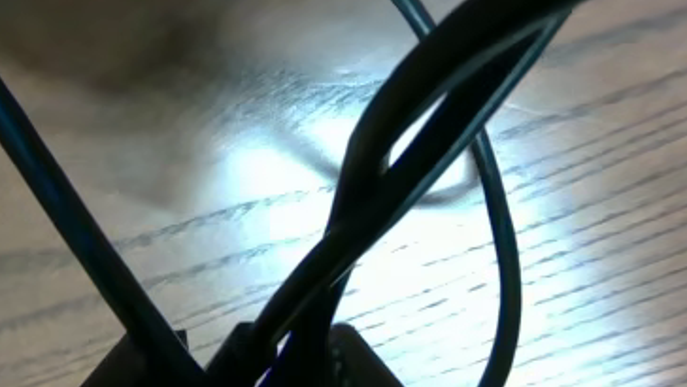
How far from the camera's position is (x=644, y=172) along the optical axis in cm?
16.4

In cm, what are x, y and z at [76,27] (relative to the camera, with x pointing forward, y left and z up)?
(12.6, 5.9, 3.7)

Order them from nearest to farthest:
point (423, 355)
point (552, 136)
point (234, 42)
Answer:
point (234, 42), point (552, 136), point (423, 355)

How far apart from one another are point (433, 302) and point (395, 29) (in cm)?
7.6

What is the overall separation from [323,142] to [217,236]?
0.04m

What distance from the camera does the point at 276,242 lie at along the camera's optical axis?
158mm

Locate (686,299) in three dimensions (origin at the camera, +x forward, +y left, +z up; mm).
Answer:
(184, -91, -28)

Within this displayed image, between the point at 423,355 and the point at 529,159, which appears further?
the point at 423,355

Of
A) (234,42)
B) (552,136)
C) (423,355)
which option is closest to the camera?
(234,42)

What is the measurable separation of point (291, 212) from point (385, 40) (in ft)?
0.16

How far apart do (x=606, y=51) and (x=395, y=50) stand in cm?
4.8

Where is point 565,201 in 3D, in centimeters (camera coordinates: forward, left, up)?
(16.4, -5.4, -0.1)

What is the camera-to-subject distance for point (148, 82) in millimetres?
134

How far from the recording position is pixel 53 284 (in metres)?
0.15

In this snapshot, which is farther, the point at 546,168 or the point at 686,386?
the point at 686,386

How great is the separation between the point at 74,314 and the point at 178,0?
0.293 feet

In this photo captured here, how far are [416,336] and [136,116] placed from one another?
9.7 cm

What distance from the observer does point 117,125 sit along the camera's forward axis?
0.451ft

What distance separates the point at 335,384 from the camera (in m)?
0.08

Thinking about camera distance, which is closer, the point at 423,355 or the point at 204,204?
the point at 204,204

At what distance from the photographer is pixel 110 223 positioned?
0.488 feet

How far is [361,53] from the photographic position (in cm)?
13.9

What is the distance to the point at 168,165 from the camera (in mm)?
144
